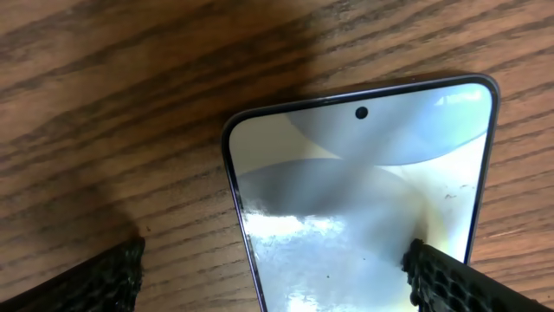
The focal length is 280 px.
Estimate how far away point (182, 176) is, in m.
0.085
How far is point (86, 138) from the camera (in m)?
0.078
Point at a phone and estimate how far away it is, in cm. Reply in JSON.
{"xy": [364, 173], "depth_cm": 8.2}
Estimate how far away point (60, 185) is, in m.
0.084
